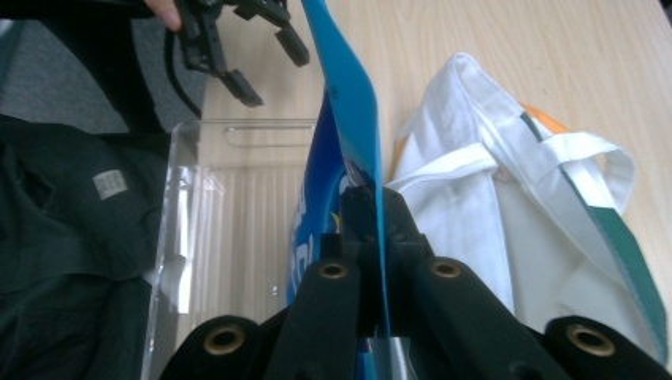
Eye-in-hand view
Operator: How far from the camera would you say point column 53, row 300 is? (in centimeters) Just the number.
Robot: 30.8
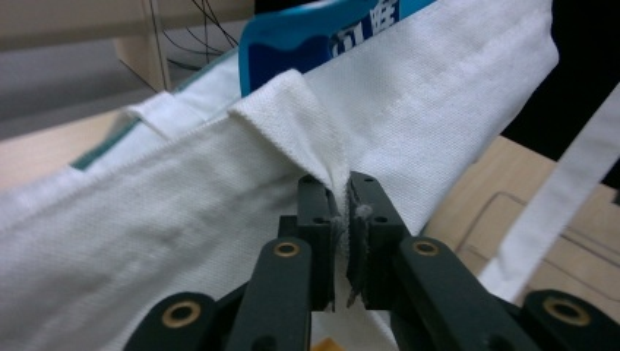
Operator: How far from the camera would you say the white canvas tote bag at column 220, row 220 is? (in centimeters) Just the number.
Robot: 10.8
